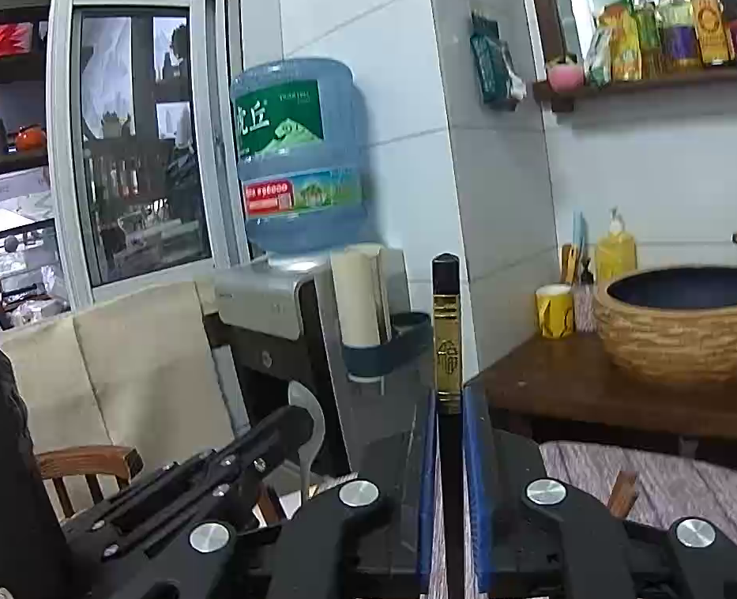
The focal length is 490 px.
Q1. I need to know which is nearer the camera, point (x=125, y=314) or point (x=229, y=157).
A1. Point (x=125, y=314)

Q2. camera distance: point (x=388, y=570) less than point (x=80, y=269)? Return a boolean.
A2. True

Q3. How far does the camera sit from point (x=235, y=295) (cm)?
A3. 97.9 centimeters

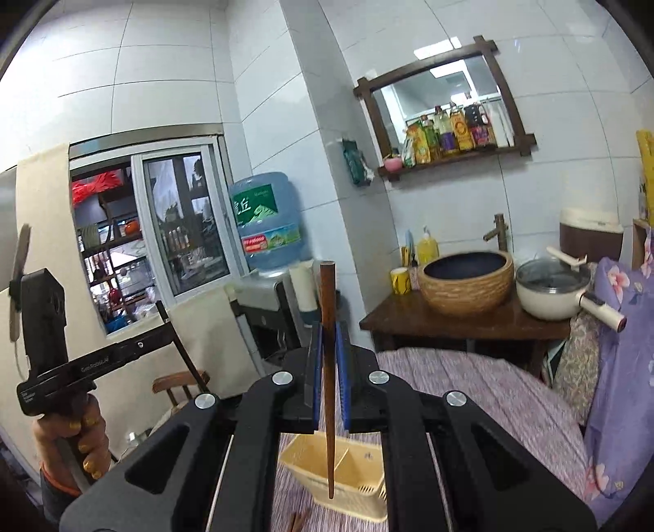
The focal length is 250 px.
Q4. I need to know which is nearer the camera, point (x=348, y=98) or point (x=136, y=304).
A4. Point (x=136, y=304)

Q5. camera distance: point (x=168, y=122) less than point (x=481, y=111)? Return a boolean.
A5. False

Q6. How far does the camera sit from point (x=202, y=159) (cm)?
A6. 103.0 centimeters

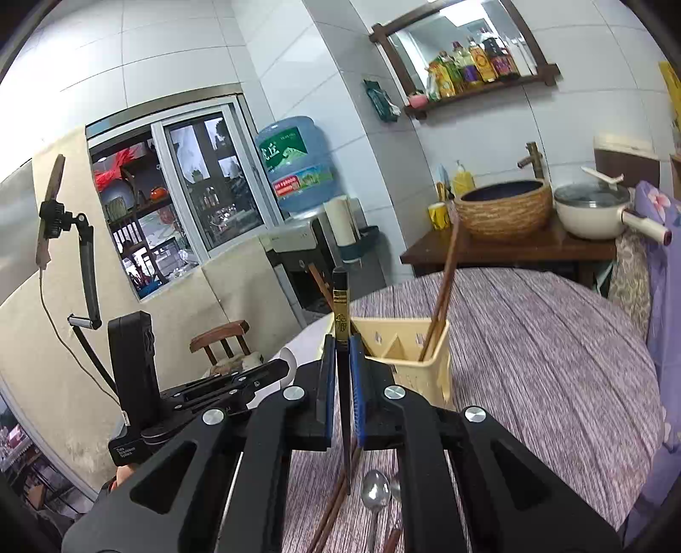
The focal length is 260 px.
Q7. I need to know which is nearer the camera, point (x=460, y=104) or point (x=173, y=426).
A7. Point (x=173, y=426)

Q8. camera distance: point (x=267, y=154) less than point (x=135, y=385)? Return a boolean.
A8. False

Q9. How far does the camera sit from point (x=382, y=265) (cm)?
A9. 115.9 centimeters

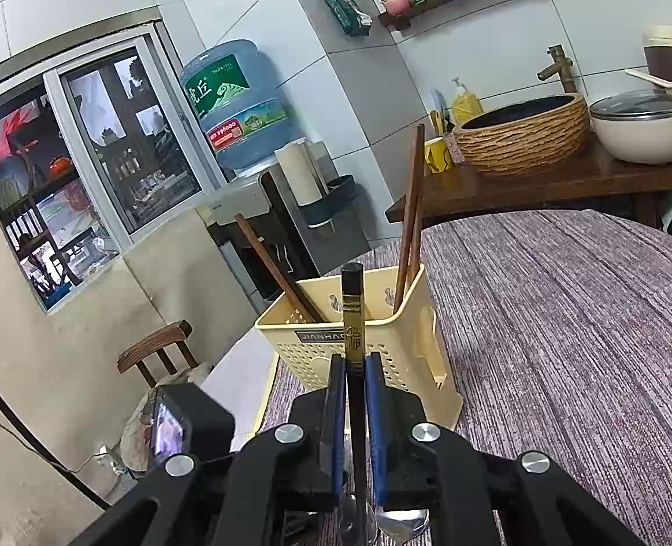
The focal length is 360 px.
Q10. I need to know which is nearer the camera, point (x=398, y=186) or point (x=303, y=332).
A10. Point (x=303, y=332)

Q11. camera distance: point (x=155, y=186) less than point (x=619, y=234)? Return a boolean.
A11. False

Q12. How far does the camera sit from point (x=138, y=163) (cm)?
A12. 103.9 centimeters

